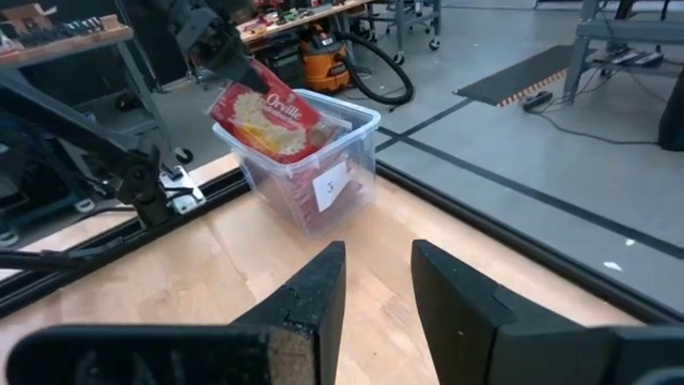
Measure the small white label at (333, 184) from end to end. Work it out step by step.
Real size ≈ 6.1 cm
Endpoints: (315, 197), (349, 174)
Apparent size = √((349 - 315)² + (197 - 174)²) = 41 px
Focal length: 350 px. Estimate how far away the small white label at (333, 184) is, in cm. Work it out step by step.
Distance from the camera = focal length · real size / apparent size = 350 · 6.1 / 41 = 52.1 cm
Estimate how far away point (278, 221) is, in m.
0.585
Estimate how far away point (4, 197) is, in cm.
213.6
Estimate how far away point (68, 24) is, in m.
2.213
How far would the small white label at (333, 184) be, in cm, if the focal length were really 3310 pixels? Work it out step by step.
Distance from the camera = focal length · real size / apparent size = 3310 · 6.1 / 41 = 492.5 cm
